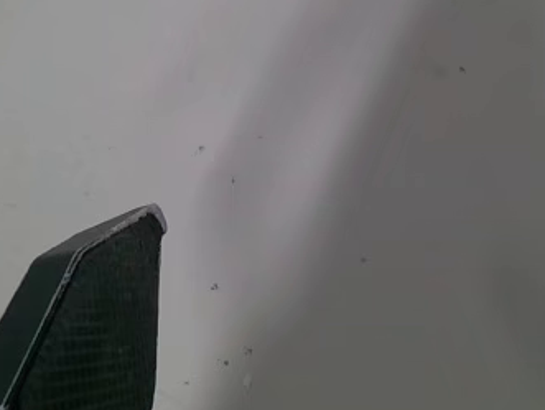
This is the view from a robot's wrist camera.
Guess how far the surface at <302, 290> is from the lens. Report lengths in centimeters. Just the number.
14.5
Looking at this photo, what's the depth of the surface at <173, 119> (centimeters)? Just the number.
16.5
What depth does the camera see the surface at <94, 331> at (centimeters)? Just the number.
7.8
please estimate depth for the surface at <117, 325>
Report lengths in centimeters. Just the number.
8.5
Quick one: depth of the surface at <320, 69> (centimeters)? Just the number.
15.3
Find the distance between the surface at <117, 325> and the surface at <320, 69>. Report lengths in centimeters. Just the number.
8.9
